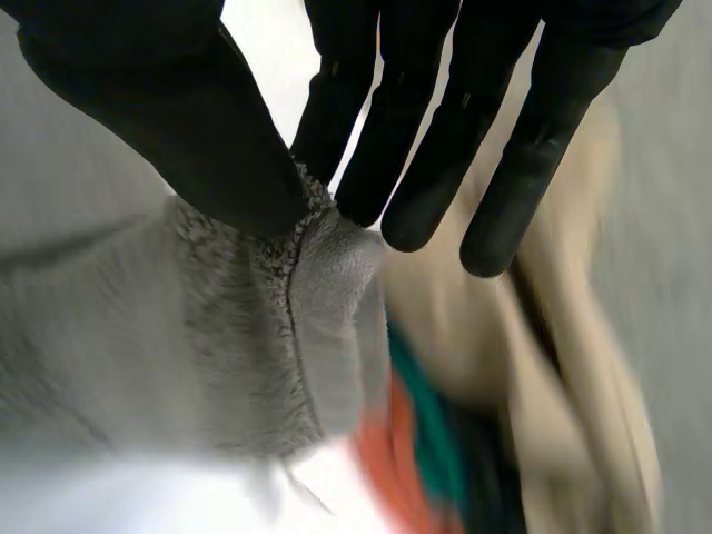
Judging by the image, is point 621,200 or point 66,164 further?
point 621,200

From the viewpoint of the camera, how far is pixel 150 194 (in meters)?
0.245

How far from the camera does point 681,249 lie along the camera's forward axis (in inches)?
22.95

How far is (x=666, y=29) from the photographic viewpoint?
51.3 centimetres

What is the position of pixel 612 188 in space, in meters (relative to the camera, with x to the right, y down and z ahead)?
(0.352, -0.101, 0.589)

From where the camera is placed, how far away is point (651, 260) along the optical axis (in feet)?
1.972

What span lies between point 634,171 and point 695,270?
0.160 metres

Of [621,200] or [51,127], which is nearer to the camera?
[51,127]

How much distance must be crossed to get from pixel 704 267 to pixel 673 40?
292 mm

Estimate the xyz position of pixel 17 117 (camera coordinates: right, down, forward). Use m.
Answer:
(-0.156, -0.068, 0.202)

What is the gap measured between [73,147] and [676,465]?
0.885 m

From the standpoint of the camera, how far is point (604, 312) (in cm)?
64.6

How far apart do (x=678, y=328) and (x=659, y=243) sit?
0.433ft

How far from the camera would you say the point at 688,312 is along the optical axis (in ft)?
1.985

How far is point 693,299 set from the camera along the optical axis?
1.959 ft

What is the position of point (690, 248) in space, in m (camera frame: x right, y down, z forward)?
(0.451, -0.020, 0.579)

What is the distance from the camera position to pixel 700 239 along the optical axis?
0.571 metres

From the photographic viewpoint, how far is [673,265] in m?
0.592

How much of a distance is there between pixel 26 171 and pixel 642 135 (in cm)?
64.4

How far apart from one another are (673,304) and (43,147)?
0.728 m
